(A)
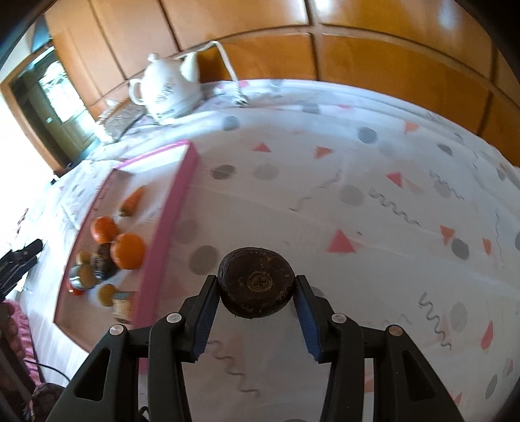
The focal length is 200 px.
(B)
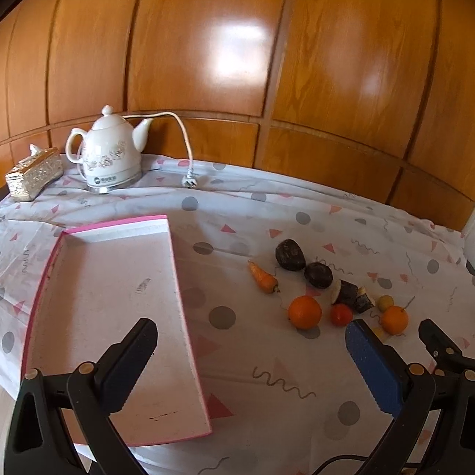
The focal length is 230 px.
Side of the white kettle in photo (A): left.
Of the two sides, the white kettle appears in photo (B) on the left.
